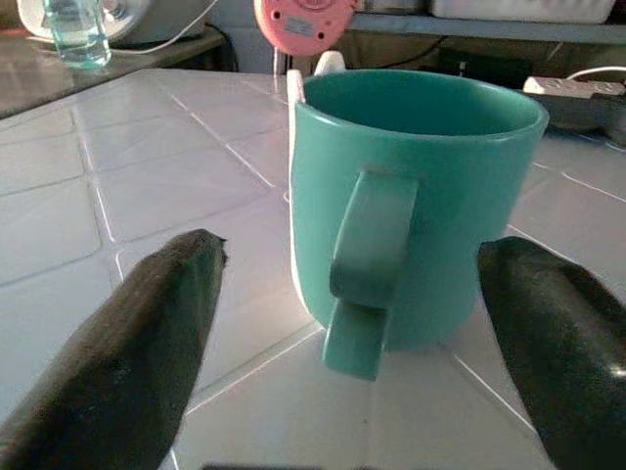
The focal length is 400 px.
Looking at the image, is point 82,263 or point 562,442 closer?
point 562,442

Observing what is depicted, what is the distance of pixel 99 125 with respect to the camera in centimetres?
37.9

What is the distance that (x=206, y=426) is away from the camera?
0.128 metres

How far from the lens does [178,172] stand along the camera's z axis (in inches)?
11.42

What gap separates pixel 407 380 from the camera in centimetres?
14.5

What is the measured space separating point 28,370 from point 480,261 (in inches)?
6.18

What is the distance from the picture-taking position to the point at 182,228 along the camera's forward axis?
22.6 centimetres

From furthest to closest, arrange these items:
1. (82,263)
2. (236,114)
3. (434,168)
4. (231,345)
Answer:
(236,114) → (82,263) → (231,345) → (434,168)

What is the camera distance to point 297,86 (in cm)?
13.3

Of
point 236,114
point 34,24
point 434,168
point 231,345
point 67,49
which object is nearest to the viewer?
point 434,168

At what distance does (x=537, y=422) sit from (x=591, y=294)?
27 millimetres

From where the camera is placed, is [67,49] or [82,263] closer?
[82,263]

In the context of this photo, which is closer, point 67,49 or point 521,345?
point 521,345

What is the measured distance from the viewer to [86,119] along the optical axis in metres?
0.393

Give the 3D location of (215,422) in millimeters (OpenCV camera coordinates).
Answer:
(-32, 64, 129)

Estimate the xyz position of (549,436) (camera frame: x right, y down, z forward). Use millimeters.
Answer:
(43, 37, 71)

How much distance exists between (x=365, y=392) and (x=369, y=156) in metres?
0.085

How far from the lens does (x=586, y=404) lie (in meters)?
0.062

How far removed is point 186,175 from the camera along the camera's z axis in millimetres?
287

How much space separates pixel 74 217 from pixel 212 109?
241 mm

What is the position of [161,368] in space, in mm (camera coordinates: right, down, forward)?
(-25, 24, 66)

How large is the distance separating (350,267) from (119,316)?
49 mm

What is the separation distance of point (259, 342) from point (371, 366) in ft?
0.221
